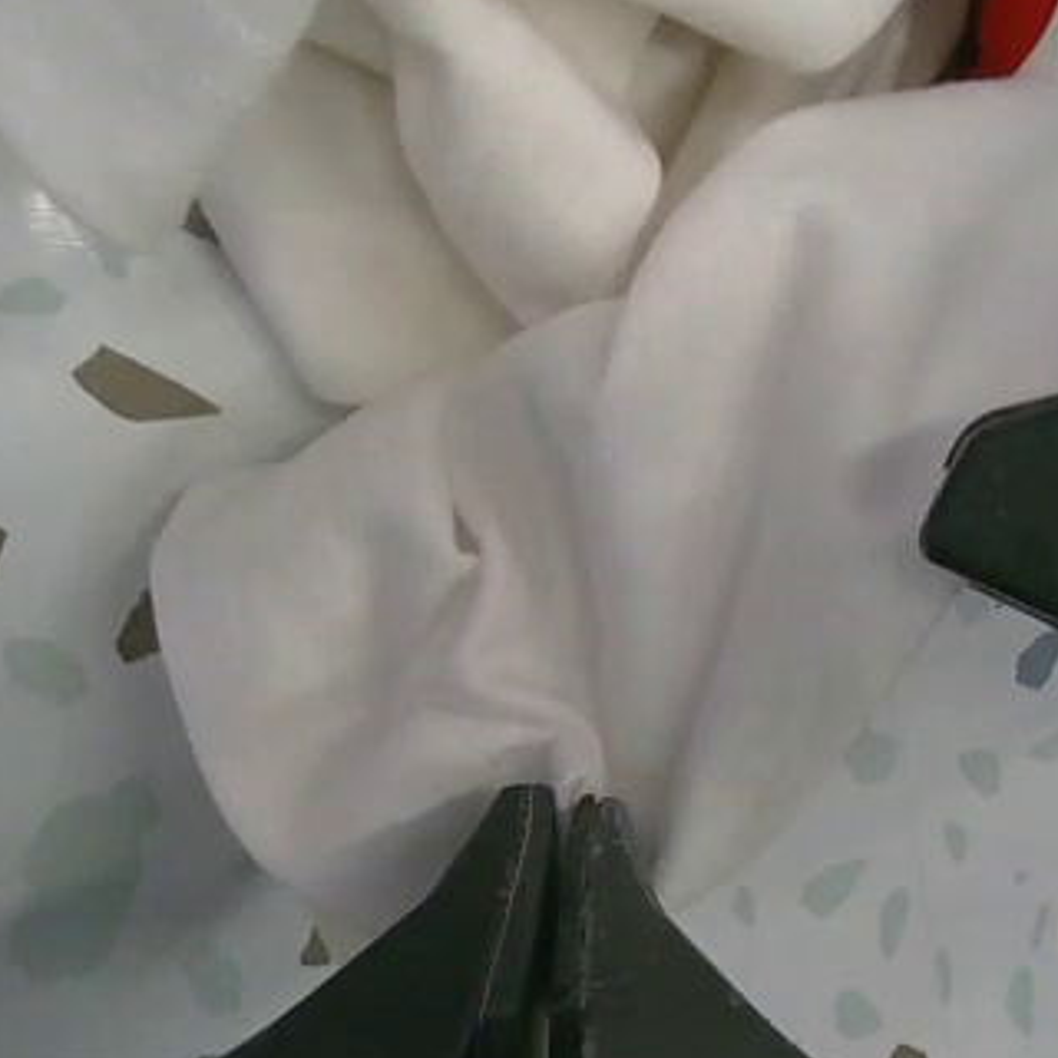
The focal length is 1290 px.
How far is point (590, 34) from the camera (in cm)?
15.5
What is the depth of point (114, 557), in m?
0.168
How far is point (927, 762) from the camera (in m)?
0.268
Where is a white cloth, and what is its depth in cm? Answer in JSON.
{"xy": [606, 560], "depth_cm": 13.9}
